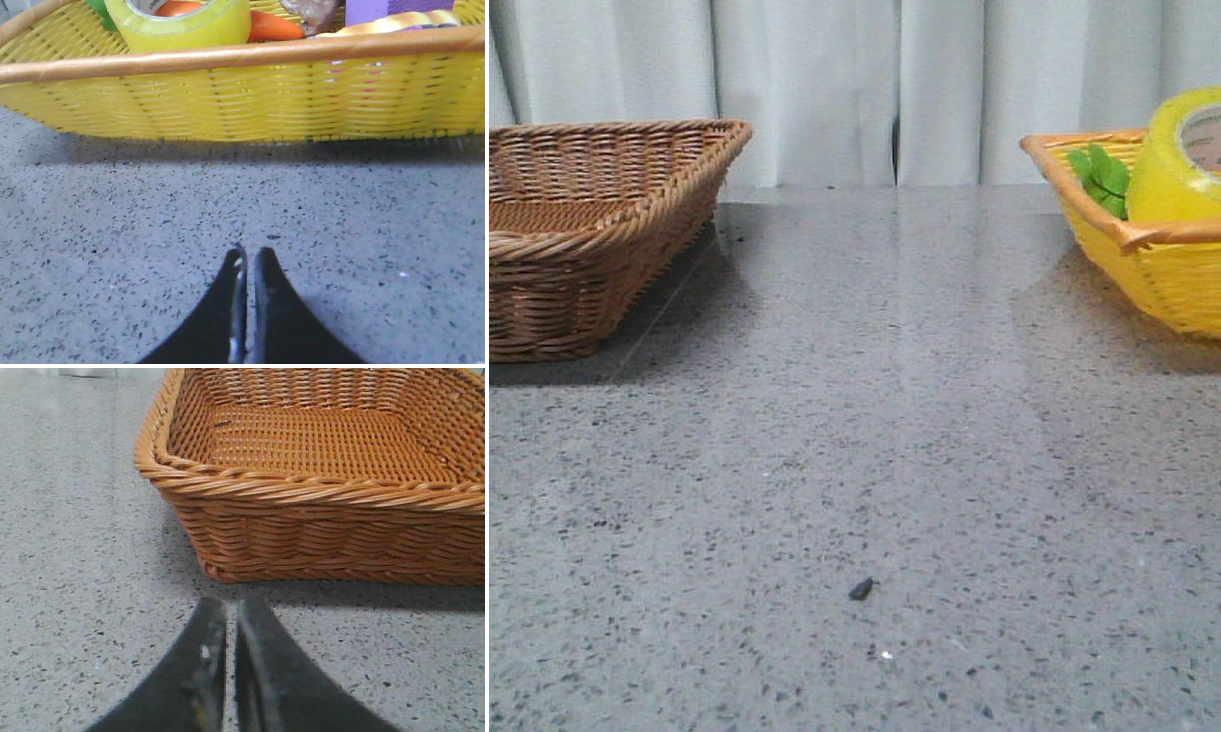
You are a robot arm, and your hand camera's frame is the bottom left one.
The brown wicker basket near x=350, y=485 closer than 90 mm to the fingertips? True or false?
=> False.
